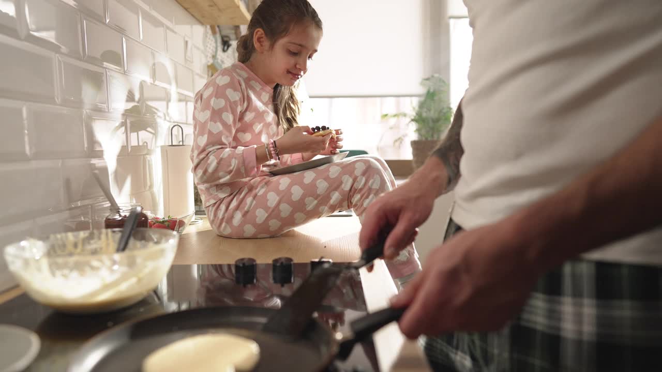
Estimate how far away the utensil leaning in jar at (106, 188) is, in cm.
98.3
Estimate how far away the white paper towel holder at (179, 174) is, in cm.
153.1
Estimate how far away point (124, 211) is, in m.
0.944
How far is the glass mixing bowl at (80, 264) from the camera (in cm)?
48.8
